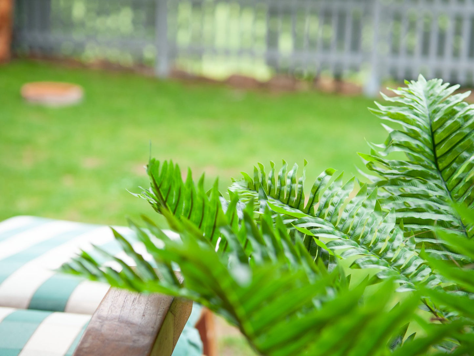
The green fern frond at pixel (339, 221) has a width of 5 in.
